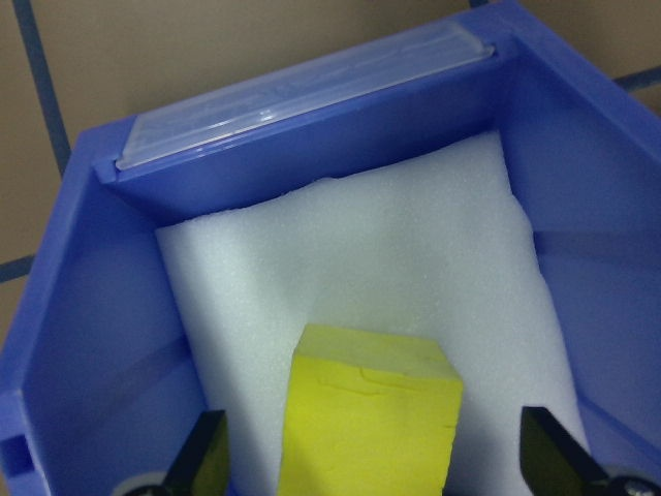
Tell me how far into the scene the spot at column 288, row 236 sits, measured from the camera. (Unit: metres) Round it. Estimated at 0.23 metres.
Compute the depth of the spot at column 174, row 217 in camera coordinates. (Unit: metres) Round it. Approximately 0.23 metres.
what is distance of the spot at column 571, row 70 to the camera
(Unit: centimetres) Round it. The depth is 16 centimetres.
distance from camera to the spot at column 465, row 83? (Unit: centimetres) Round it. Somewhere near 19 centimetres.
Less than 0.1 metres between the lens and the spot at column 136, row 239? no
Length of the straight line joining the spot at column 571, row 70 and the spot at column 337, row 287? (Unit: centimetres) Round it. ~13 centimetres
